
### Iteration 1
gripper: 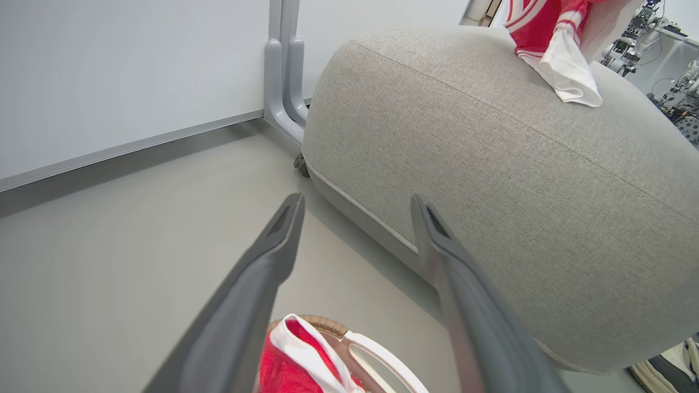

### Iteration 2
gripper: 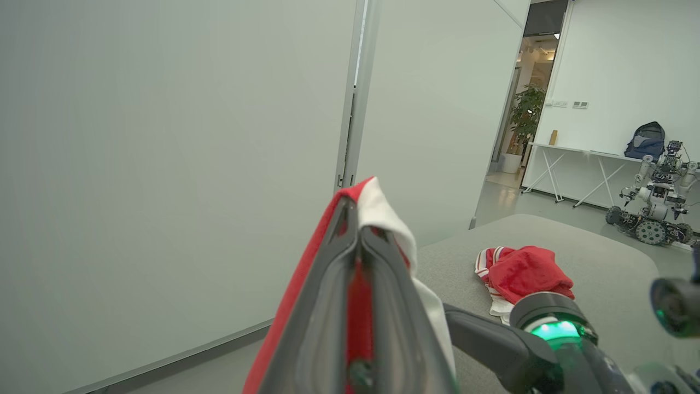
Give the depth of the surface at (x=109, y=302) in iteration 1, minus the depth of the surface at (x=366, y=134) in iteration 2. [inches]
-18.6 inches

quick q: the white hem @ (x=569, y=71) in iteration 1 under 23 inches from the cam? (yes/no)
Yes


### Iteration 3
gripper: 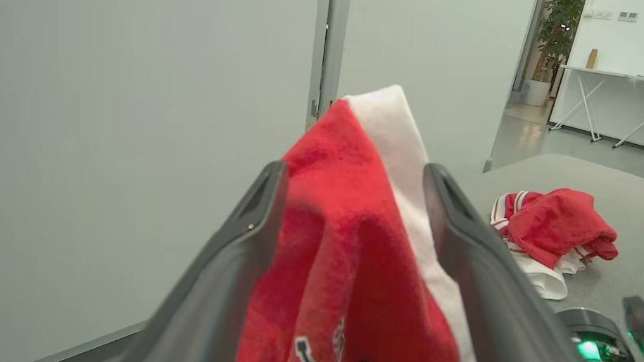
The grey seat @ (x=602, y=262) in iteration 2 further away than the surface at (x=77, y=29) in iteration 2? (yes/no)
Yes

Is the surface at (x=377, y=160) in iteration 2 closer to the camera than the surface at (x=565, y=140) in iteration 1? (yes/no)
No

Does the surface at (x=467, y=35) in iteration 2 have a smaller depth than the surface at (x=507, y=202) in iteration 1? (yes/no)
No

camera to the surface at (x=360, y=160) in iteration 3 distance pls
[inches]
4.3 inches

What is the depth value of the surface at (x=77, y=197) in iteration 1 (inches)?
16.9 inches

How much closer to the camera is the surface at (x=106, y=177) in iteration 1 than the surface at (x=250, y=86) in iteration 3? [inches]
6.5 inches

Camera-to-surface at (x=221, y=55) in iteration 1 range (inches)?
19.3 inches

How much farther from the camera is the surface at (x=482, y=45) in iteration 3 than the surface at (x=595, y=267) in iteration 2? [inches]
14.1 inches

